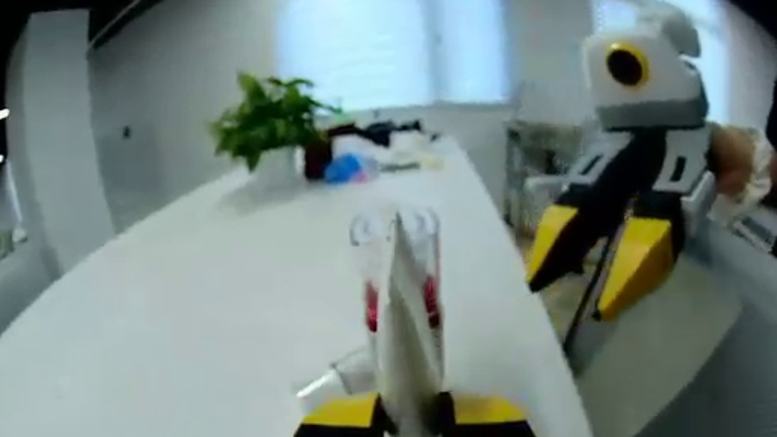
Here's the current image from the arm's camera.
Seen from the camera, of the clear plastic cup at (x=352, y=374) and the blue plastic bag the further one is the blue plastic bag.
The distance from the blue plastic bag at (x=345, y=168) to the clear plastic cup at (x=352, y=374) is 28.4 inches.
